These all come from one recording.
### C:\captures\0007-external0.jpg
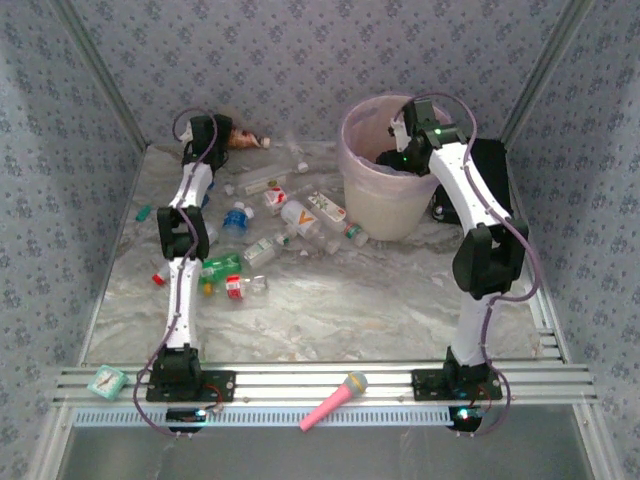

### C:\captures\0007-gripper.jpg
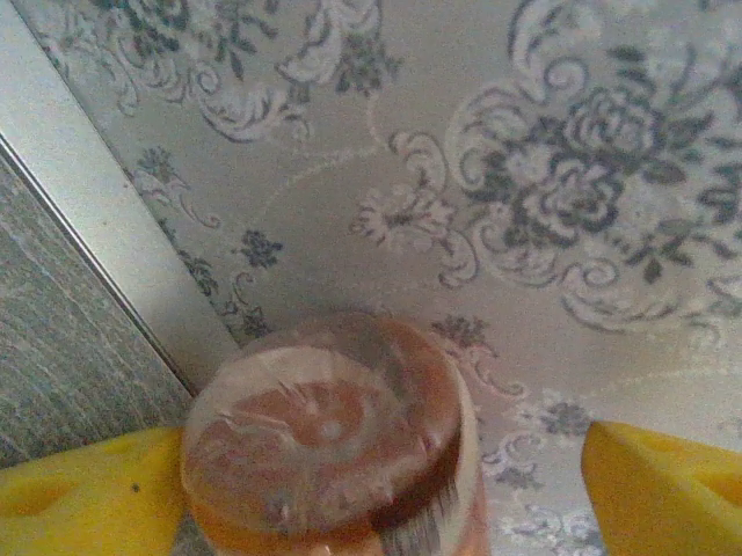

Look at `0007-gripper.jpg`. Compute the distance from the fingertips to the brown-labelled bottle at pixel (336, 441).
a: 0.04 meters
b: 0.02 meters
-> b
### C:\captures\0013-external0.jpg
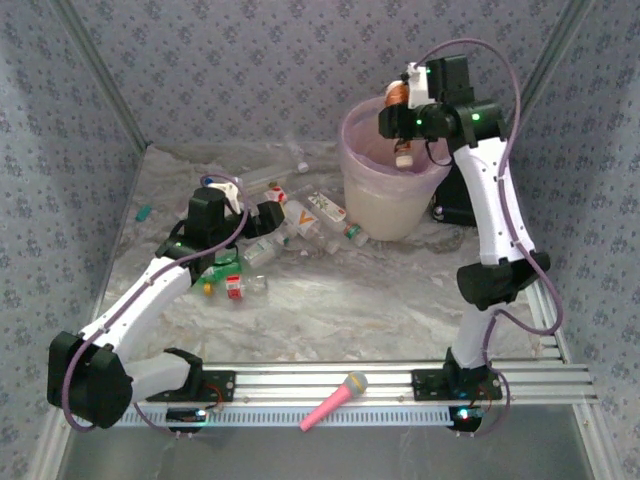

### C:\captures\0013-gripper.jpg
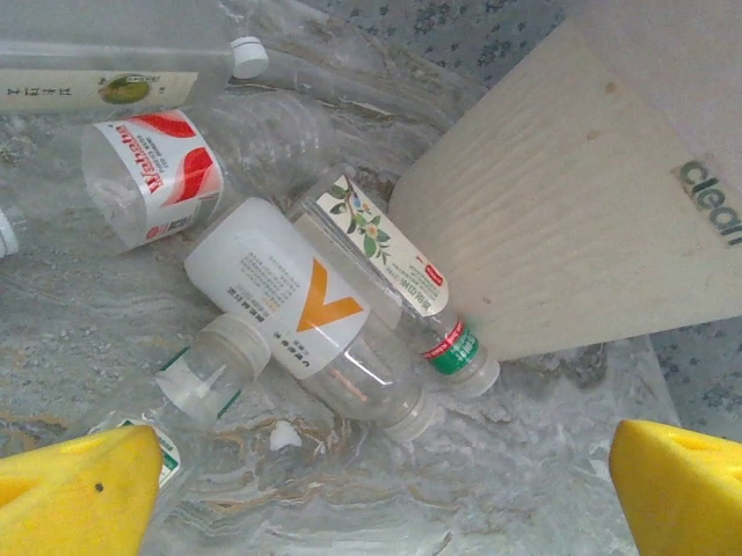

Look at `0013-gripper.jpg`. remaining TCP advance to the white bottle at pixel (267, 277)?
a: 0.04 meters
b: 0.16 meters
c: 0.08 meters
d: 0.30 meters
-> b
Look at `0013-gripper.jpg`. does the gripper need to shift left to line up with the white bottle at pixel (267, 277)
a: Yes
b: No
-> a
